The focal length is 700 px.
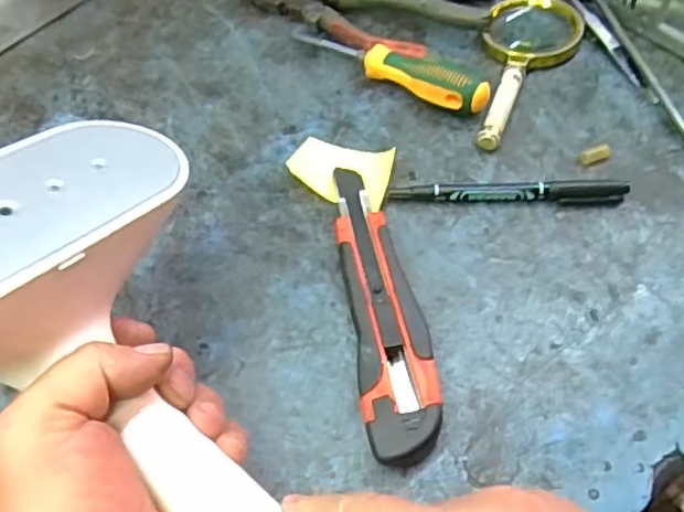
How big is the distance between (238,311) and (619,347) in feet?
0.659

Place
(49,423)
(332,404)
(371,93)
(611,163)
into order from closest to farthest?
1. (49,423)
2. (332,404)
3. (611,163)
4. (371,93)

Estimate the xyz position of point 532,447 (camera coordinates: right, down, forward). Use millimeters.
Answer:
(90, 90, 332)

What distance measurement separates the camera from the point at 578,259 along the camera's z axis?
0.393m

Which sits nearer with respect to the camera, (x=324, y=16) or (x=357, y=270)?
(x=357, y=270)

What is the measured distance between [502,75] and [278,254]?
7.67 inches

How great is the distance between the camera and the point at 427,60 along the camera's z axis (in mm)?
462

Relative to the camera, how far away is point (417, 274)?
0.391 metres

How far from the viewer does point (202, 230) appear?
419mm

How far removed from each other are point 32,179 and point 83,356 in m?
0.076

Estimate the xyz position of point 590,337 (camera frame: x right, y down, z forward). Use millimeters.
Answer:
(128, 42, 363)

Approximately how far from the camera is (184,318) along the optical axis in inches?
15.29

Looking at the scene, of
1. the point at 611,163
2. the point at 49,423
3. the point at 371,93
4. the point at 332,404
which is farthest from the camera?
the point at 371,93

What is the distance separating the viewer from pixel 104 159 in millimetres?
301

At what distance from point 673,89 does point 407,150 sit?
0.595 ft

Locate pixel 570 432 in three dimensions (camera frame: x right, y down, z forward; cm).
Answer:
(10.9, 8.4, 33.6)

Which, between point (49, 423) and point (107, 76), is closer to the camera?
point (49, 423)

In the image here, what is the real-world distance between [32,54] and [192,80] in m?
0.134

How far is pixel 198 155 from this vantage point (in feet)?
1.496

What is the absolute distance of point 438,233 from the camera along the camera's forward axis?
407 millimetres

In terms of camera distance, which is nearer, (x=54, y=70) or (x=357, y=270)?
(x=357, y=270)

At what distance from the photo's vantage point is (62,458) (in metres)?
0.240

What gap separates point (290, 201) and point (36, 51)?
25.8cm
